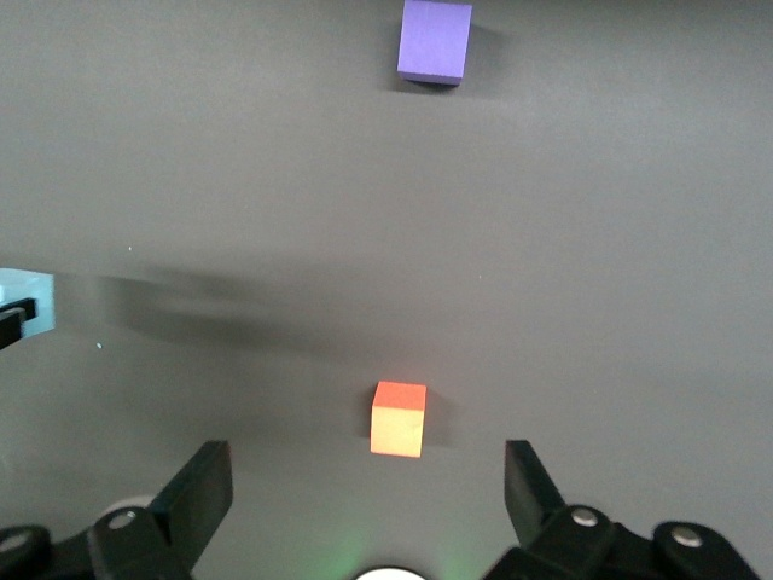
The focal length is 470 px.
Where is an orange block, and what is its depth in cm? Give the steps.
Pixel: (399, 419)
Edges: (393, 456), (401, 382)
Apparent size = sqrt((401 - 393)^2 + (456 - 382)^2) = 74 px
Real size ≈ 8.7 cm
Depth = focal length * real size / apparent size = 470 * 8.7 / 74 = 55.3 cm
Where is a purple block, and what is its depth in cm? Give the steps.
Pixel: (433, 40)
Edges: (400, 38), (468, 46)
Apparent size = sqrt((468 - 400)^2 + (46 - 38)^2) = 68 px
Real size ≈ 6.1 cm
Depth = focal length * real size / apparent size = 470 * 6.1 / 68 = 42.2 cm
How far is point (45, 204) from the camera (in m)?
0.57
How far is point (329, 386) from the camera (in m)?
0.60
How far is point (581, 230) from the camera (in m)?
0.51
